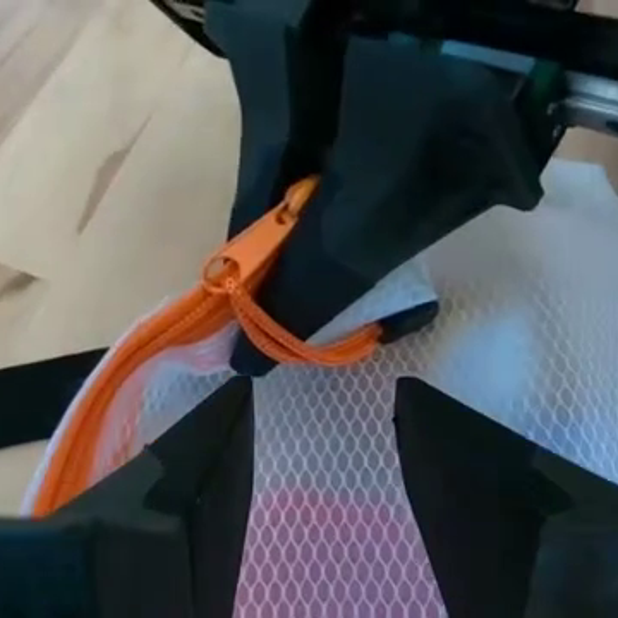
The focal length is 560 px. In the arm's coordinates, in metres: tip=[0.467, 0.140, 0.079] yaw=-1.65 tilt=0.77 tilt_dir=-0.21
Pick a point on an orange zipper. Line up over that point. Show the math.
Orange zipper: pixel (121, 366)
Where the gripper would land: (276, 462)
Gap right in the picture ≈ -0.043 m
Gap up in the picture ≈ 0.010 m
Picture right, in the arm's axes = (cos(yaw), sin(yaw)) = (cos(-1.65), sin(-1.65)) = (-0.079, -0.997)
Picture up, in the arm's axes = (-sin(yaw), cos(yaw)) = (0.997, -0.079)
Move = gap right × picture right + gap up × picture up = -0.043 × (-0.079, -0.997) + 0.010 × (0.997, -0.079) = (0.013, 0.042) m
Goal = tip + move = (0.467, 0.140) + (0.013, 0.042) = (0.480, 0.182) m
Distance to move = √(0.013² + 0.042²) = 0.044 m
Lined up to begin with (within 0.02 m)? 0.044 ≥ 0.02, so no
